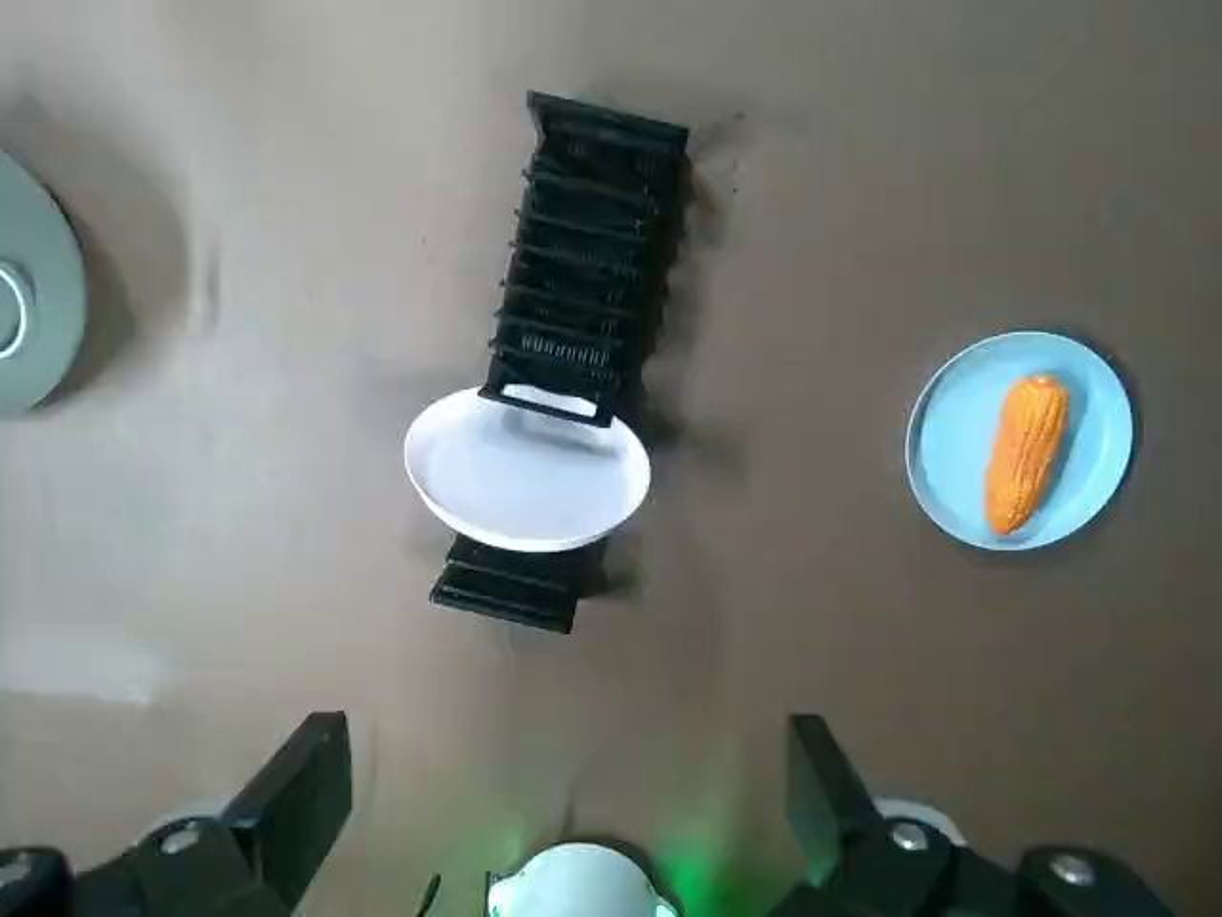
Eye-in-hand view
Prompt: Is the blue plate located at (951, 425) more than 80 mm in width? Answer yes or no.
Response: yes

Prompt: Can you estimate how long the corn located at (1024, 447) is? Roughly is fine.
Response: It's about 132 mm long.

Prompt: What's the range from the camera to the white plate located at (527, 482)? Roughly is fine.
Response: The white plate located at (527, 482) sits about 567 mm away.

